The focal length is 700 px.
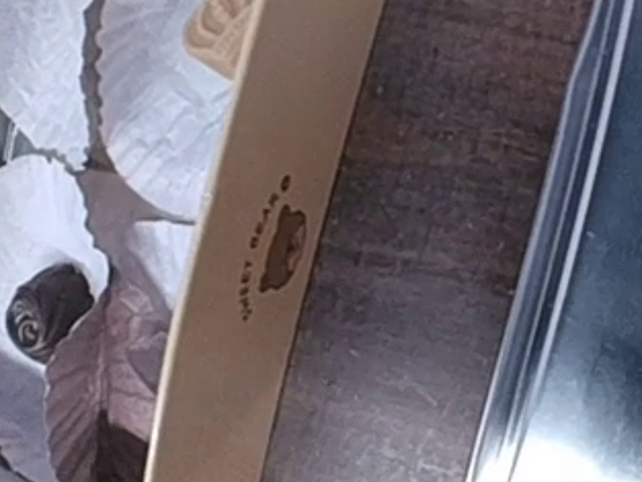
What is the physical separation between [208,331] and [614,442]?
85 millimetres

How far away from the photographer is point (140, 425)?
0.610ft

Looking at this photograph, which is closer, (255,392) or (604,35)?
(604,35)

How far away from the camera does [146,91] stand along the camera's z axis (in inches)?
6.64

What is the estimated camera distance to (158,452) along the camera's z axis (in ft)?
0.412

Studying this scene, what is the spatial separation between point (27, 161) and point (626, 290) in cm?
16.7

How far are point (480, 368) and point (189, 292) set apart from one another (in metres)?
0.066

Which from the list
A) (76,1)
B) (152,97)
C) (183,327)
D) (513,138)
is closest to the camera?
(183,327)

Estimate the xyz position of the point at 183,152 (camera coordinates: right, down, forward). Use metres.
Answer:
(-0.033, -0.020, 0.163)

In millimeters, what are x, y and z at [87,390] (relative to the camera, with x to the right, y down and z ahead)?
(-64, 41, 181)

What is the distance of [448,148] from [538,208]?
2.4 centimetres

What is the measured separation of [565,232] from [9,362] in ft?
0.568

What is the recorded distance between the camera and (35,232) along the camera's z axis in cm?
20.1

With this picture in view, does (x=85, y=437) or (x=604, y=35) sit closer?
(x=604, y=35)

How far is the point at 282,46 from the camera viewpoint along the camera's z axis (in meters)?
0.121

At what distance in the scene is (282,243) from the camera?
0.147 m

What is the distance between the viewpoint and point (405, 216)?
0.505 ft

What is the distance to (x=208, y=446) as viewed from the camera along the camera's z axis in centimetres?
14.2

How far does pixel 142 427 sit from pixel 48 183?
73 mm

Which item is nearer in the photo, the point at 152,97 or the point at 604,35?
the point at 604,35

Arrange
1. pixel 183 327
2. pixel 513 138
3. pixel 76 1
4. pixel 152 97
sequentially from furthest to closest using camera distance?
pixel 76 1
pixel 152 97
pixel 513 138
pixel 183 327

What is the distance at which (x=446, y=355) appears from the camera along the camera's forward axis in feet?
0.496

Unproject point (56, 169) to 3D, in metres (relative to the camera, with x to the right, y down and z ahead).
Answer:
(-0.076, -0.018, 0.189)
